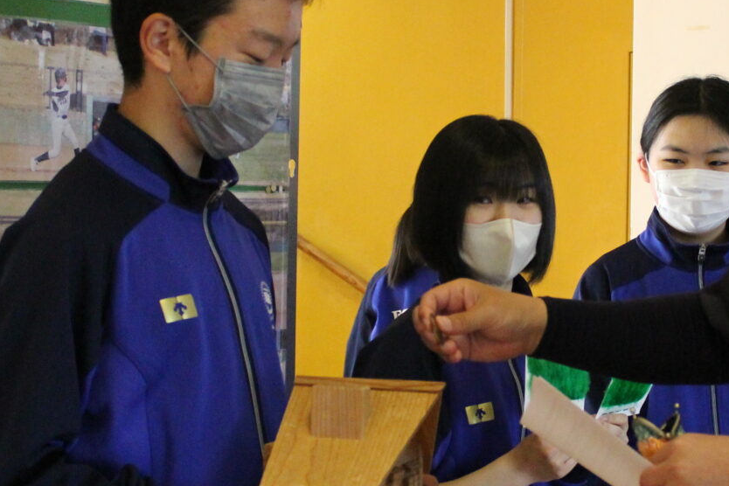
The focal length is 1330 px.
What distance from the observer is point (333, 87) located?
7177 mm

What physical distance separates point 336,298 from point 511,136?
4.98m

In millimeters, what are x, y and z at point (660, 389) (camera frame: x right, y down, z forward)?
(545, 270, 2410)

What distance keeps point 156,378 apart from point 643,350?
2.14ft

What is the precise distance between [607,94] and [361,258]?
1609 millimetres

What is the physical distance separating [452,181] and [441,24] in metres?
4.70

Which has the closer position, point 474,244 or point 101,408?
point 101,408

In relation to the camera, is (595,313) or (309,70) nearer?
(595,313)

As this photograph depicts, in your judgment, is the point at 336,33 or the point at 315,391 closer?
the point at 315,391

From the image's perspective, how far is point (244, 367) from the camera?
1.65 metres

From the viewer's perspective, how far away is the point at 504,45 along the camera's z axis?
21.5ft

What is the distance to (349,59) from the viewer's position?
7.11 metres

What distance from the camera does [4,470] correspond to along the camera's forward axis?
4.69 ft

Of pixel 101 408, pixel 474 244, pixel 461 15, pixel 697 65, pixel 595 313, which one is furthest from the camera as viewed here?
pixel 461 15

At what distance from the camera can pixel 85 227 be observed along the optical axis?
152 cm

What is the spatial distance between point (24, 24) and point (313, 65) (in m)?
5.39

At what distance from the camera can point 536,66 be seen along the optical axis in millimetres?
6492

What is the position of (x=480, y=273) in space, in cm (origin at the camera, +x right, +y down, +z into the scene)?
(19, 5, 220)

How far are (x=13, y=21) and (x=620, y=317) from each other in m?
0.94

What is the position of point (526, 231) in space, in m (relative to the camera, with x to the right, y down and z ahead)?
(0.27, -0.02, 2.17)

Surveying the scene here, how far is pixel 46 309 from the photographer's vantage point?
4.79ft

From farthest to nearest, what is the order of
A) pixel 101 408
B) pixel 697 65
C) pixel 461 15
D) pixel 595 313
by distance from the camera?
pixel 461 15 > pixel 697 65 > pixel 595 313 > pixel 101 408

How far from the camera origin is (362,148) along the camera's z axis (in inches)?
278
